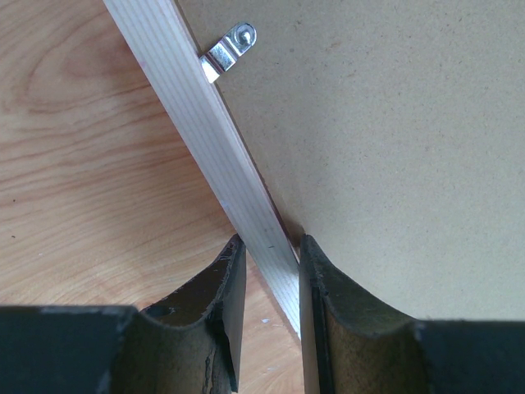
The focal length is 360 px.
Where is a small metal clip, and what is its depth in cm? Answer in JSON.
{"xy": [237, 41], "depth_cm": 11.3}
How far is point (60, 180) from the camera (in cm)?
12.6
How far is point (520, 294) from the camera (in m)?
0.20
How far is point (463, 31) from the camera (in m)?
0.12
